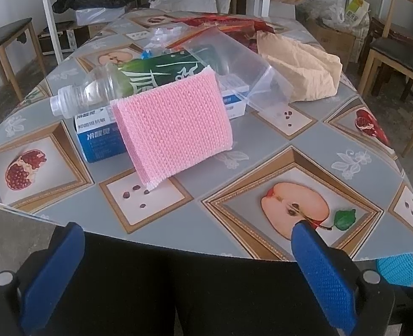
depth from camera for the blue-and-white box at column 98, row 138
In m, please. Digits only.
0.257

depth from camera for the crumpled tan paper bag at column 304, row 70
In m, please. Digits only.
0.330

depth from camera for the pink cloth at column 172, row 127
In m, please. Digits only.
0.250

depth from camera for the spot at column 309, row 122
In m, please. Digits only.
0.344

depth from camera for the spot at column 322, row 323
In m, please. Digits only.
0.197

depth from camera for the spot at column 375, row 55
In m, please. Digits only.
0.867

